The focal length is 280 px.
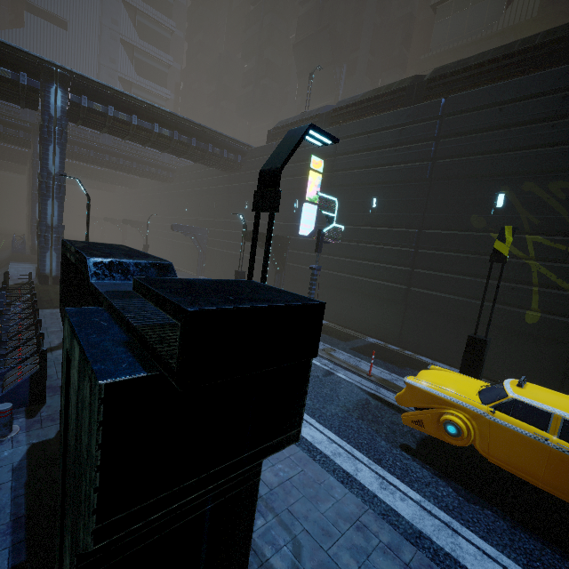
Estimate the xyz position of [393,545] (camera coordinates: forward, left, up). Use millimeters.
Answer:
(4344, -1663, -3984)

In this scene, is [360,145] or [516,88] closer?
[516,88]

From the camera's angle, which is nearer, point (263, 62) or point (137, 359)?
point (137, 359)

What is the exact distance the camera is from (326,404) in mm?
8070

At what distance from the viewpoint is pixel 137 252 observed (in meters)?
5.01

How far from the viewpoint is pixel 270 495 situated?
4910 millimetres

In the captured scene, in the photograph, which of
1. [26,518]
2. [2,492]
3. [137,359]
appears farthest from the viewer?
[2,492]

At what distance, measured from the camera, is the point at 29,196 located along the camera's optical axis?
37.6 m

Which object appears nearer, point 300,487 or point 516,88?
point 300,487

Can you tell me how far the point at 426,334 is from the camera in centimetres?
1361

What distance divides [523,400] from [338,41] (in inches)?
1671

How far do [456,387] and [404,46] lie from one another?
4202 centimetres

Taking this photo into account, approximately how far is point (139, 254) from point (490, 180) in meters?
13.6

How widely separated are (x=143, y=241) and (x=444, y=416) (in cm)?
4408

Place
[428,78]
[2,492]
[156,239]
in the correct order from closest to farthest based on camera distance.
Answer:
1. [2,492]
2. [428,78]
3. [156,239]

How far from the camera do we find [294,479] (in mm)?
5316

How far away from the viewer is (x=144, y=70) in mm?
52438

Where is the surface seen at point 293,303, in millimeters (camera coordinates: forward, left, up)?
(1972, -65, -132)

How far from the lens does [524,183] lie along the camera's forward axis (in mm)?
11023

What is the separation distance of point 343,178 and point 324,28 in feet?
93.3

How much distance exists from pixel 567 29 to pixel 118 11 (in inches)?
2553

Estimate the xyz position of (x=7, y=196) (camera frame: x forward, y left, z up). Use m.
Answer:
(67.06, 65.28, 20.85)

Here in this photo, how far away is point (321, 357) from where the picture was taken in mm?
11664
